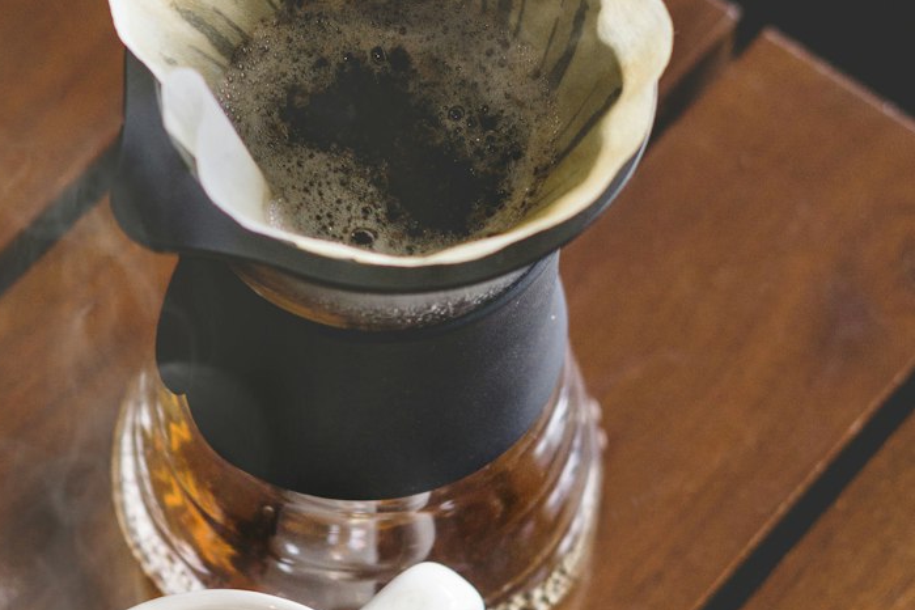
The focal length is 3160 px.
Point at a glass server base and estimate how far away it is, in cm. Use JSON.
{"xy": [364, 538], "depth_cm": 74.7}
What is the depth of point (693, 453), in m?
0.789
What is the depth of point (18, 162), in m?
0.832
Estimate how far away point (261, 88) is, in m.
0.726
